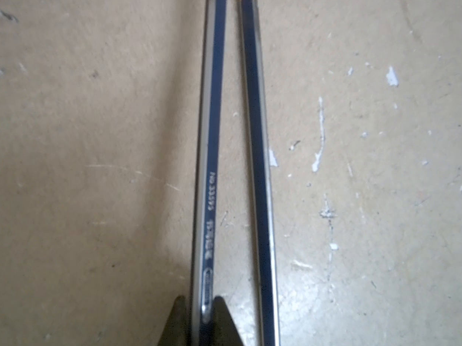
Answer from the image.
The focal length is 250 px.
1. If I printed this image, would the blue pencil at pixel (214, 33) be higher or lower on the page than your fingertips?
higher
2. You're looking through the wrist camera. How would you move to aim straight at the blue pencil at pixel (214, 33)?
right: 0.006 m / up: 0.089 m
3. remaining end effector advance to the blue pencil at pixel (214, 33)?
0.046 m
